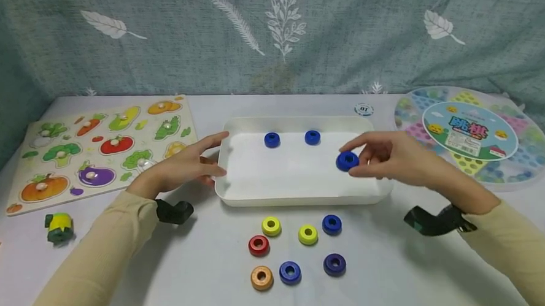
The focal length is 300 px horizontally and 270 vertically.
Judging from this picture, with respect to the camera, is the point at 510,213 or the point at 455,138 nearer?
the point at 510,213

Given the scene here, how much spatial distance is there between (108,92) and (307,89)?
1.428ft

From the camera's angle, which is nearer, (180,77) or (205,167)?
(205,167)

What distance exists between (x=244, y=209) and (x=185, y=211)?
88 millimetres

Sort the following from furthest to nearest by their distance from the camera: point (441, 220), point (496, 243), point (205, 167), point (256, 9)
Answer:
1. point (256, 9)
2. point (205, 167)
3. point (441, 220)
4. point (496, 243)

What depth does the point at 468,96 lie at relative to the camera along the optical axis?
61.9 cm

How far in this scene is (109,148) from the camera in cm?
54.3

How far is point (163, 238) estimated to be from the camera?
440mm

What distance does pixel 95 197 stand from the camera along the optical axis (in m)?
0.473

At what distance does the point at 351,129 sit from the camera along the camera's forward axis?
568mm

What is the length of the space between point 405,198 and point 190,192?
34.2 cm

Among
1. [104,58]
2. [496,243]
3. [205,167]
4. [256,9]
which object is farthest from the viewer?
[104,58]

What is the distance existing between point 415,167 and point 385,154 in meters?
0.054

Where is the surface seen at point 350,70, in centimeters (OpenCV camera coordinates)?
(16.8, -19.5, 62.3)

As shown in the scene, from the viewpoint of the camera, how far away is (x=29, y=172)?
0.510 metres

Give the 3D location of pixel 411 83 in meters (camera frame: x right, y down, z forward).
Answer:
(0.312, -0.173, 0.649)

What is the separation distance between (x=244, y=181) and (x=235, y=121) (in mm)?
145

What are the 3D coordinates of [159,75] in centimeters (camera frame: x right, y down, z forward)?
(-23.9, -18.2, 62.3)

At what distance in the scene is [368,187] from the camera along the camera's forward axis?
0.487 meters

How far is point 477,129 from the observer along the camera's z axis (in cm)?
55.6

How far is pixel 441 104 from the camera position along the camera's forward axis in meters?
0.604

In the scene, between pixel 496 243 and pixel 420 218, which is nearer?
pixel 496 243

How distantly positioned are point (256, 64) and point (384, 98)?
285 mm
